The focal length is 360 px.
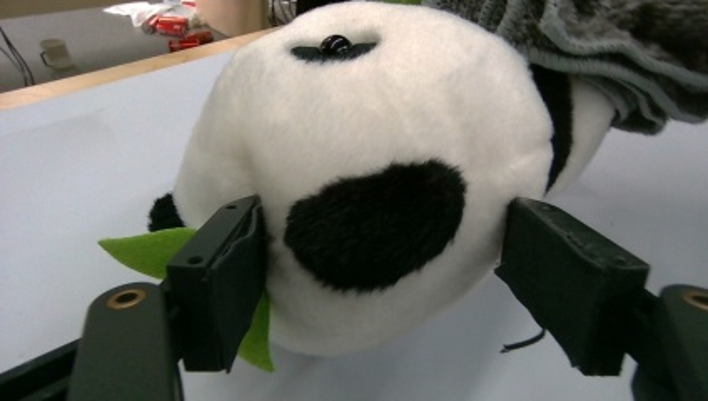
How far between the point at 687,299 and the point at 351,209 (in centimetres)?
7.6

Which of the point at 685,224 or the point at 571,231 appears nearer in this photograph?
the point at 571,231

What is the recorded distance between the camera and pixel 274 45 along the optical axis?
11.7cm

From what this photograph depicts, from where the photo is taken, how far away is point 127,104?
275mm

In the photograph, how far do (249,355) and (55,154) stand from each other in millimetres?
213

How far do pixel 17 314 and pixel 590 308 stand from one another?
211mm

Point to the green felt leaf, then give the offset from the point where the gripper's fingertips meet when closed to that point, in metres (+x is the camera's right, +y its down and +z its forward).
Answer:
(146, 249), offset (-0.074, 0.008, -0.002)

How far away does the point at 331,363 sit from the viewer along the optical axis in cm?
16.0

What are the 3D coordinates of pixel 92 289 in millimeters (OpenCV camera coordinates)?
(-122, 42, 168)

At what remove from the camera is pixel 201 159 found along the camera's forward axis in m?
0.112

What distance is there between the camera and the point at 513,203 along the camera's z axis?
0.098 meters

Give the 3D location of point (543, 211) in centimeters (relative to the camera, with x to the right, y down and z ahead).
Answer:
(4.7, 0.3, 8.9)

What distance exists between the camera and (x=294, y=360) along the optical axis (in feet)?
0.523

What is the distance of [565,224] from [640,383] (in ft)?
0.107

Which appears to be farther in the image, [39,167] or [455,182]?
[39,167]

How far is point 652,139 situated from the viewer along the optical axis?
0.350 meters

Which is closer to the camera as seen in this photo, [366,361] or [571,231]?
[571,231]

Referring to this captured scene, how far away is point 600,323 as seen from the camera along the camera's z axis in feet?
0.223
